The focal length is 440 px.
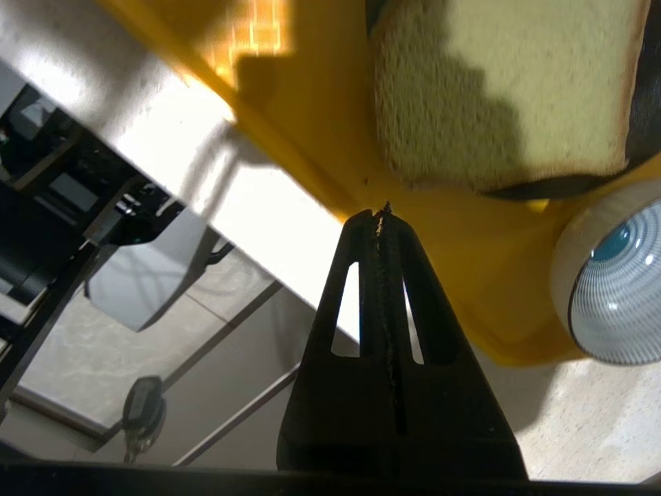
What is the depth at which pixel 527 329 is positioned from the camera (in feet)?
1.058

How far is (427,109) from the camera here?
0.208 m

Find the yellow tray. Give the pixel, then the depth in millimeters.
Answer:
(317, 130), 237 millimeters

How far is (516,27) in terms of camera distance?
19.9 centimetres

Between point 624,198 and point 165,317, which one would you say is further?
point 165,317

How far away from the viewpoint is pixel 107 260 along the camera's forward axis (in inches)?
34.39

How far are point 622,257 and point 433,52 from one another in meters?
0.192

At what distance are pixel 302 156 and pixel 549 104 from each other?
12.8 centimetres

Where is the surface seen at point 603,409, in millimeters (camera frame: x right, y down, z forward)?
(241, 143, 386)

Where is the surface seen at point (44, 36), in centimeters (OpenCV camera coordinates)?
(-13.1, -9.7, 20.2)

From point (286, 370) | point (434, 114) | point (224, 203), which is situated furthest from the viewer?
point (286, 370)

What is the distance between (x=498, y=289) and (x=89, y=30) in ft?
0.916

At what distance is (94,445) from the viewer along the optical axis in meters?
1.379

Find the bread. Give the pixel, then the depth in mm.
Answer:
(502, 90), 213 mm

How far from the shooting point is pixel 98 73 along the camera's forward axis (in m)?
0.211

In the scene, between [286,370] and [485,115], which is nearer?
[485,115]

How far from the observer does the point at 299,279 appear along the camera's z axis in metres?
0.281

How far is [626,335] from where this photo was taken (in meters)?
0.273

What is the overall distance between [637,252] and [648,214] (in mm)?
28
